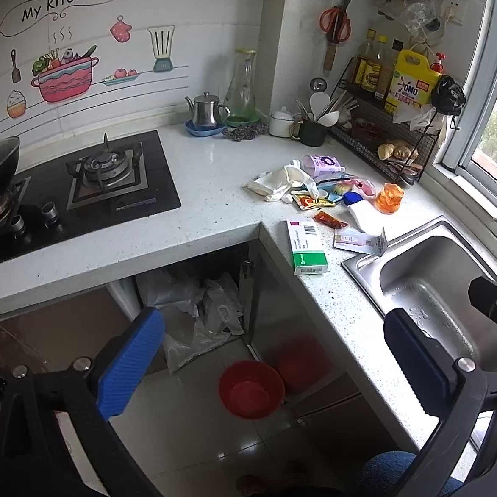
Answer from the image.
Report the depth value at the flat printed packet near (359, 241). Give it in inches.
About 19.8 in.
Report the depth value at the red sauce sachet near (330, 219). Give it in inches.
About 21.0 in.
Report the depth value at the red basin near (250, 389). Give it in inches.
About 34.0 in.
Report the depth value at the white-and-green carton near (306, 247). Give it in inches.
About 17.4 in.
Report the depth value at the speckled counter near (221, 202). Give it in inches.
About 21.2 in.
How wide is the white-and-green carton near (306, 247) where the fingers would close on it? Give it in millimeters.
Just about 60 mm.
